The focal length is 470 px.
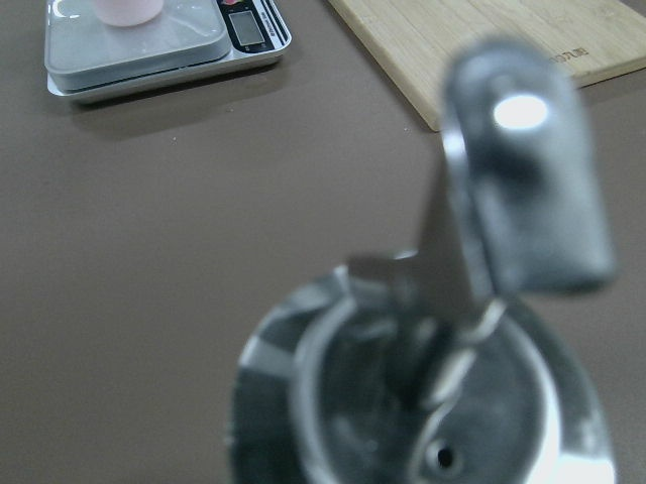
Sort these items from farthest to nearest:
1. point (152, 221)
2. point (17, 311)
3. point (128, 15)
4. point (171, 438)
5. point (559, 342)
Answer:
point (128, 15) → point (152, 221) → point (17, 311) → point (559, 342) → point (171, 438)

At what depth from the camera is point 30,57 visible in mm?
437

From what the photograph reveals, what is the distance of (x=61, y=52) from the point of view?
1.222 feet

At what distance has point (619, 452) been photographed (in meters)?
0.226

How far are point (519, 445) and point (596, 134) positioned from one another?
0.872ft

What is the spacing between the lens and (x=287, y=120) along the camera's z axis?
14.73 inches

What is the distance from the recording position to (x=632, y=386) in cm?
24.4

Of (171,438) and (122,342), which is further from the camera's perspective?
(122,342)

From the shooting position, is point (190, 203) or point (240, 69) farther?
point (240, 69)

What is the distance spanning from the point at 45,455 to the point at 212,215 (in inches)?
6.49

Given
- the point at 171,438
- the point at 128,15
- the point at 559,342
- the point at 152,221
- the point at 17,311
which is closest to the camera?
the point at 171,438

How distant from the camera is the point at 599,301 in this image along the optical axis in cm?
27.3

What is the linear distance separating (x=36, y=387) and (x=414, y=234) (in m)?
0.237

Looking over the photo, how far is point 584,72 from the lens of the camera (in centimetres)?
37.3

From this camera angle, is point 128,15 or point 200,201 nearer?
point 200,201

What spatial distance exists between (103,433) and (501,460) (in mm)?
191

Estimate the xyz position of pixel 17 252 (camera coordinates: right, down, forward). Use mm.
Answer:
(-202, 8, 306)

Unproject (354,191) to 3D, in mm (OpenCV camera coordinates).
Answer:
(21, -35, 329)

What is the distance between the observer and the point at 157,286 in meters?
0.288

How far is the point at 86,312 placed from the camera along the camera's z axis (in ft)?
0.917

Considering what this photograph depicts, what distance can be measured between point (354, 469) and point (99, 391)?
148mm

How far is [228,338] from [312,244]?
0.080m

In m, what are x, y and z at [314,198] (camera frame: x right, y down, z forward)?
(-0.007, -0.030, 0.326)
